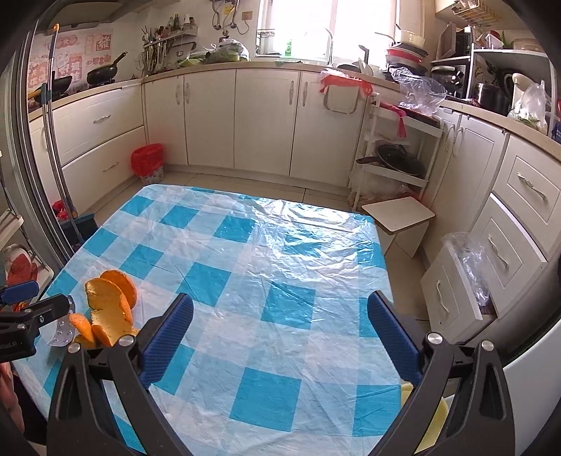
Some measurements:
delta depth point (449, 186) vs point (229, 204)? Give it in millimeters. 314 mm
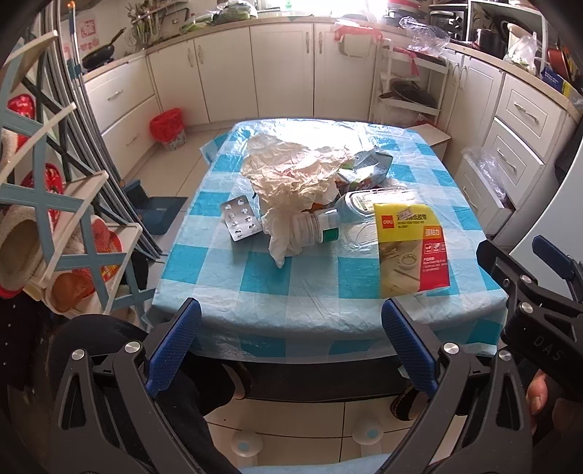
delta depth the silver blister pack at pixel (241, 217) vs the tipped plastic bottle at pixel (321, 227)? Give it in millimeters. 69 mm
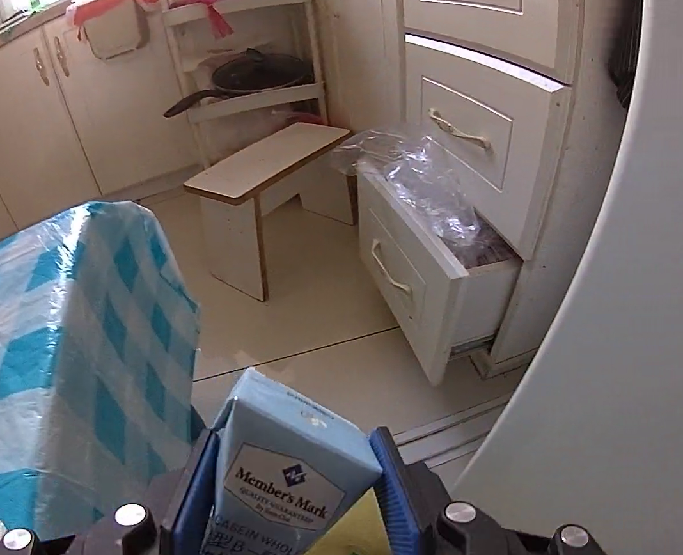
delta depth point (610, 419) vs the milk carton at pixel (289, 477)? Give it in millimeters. 89 mm
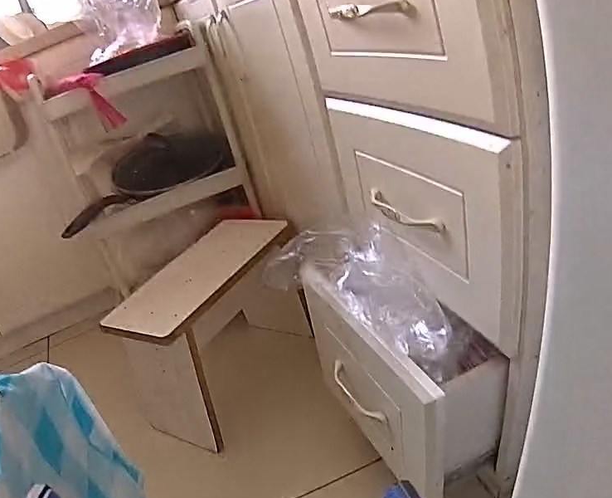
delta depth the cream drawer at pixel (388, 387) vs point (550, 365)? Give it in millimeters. 343 mm
